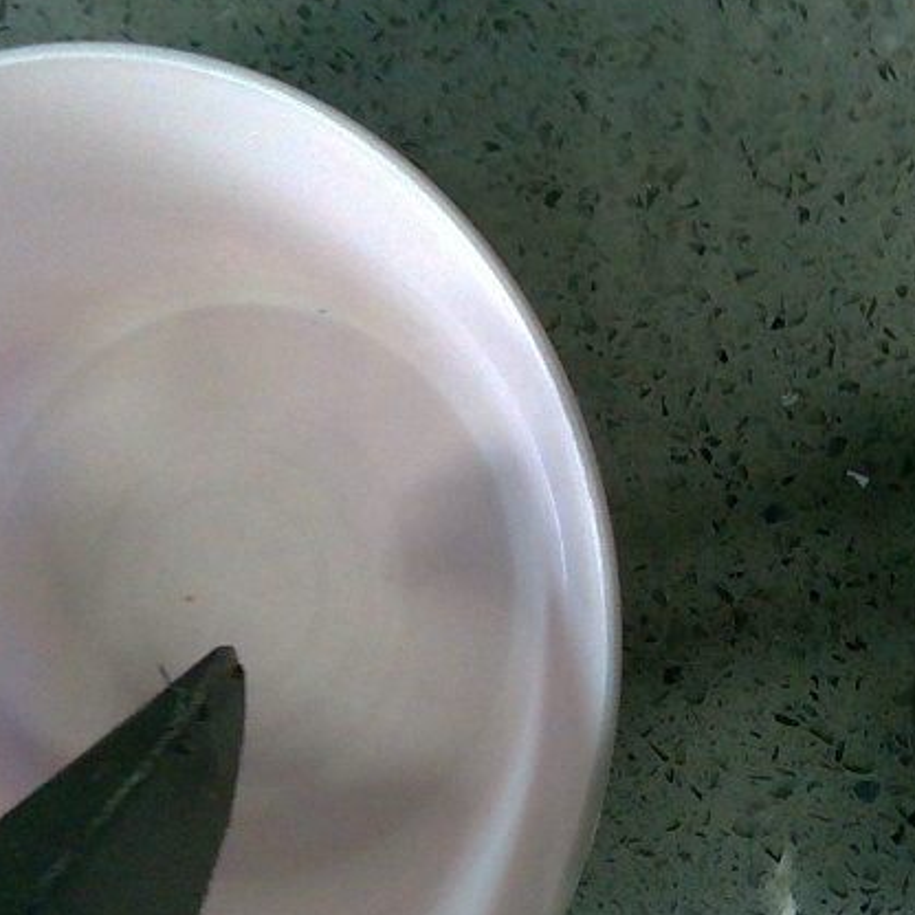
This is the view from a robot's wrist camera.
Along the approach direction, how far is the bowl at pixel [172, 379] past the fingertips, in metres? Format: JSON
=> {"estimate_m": 0.049}
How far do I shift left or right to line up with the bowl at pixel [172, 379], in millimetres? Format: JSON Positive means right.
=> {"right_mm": -60}
